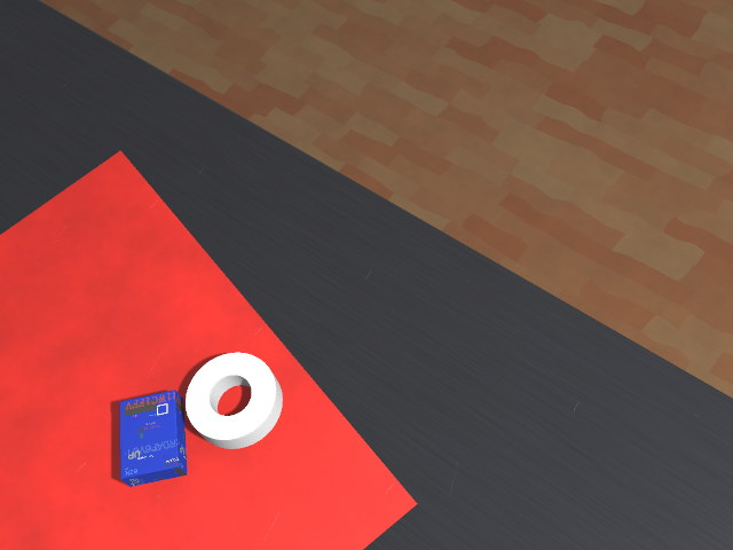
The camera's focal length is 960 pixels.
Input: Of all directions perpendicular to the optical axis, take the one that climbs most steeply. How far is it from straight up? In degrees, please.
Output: 58 deg.
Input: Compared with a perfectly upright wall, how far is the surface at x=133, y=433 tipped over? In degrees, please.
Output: 90 deg.
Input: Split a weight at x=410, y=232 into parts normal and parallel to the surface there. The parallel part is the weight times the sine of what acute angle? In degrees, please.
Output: 0 deg.
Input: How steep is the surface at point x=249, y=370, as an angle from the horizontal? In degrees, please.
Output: 0 deg.
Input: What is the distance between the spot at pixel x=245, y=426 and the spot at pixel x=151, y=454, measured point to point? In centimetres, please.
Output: 7 centimetres.
